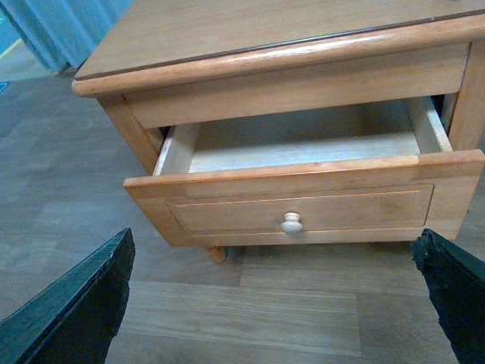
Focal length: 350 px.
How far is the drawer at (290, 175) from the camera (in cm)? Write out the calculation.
True span ≈ 35.7 cm
Opposite edges: (125, 186), (483, 164)
Span in pixels = √((483 − 125)² + (186 − 164)²) = 359 px
Distance from the camera = focal length × true span / span in pixels = 350 × 35.7 / 359 = 34.8 cm
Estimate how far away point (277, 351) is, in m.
0.599
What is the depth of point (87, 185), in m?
1.021
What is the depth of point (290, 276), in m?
0.684
